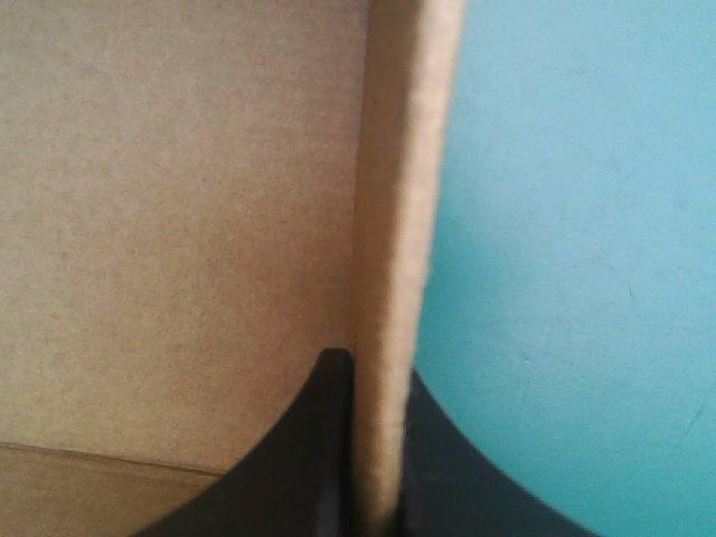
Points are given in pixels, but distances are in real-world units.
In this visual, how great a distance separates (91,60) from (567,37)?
0.555 feet

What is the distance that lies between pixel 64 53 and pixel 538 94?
16.8 cm

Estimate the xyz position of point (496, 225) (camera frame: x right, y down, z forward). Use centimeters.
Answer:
(5.5, -0.7, 22.0)

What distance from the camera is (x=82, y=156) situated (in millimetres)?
189

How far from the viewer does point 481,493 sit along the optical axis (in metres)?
0.069

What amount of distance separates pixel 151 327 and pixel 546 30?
0.596 ft

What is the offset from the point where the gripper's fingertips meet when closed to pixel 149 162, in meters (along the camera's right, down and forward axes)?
(-0.071, -0.059, 0.065)

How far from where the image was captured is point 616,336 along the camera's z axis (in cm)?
21.9

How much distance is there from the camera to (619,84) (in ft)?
0.685

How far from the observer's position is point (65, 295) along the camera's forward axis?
0.651 feet

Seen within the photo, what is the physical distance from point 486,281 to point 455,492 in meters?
0.160

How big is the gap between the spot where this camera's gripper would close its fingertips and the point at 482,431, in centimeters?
12.8

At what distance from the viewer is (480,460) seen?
0.078m

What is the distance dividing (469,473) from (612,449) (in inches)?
7.19

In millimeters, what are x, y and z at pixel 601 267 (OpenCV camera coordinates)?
(96, 10, 217)

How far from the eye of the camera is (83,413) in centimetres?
20.5

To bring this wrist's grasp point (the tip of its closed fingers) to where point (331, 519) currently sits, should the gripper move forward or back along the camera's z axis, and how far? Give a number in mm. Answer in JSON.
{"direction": "back", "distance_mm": 60}

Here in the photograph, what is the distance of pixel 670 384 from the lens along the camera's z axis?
0.219m

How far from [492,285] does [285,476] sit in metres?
0.165

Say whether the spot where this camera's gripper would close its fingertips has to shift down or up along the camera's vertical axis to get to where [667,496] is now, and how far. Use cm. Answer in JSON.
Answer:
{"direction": "down", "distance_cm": 7.0}

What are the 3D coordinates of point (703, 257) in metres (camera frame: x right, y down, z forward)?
(0.132, 0.006, 0.212)

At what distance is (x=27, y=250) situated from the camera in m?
0.197
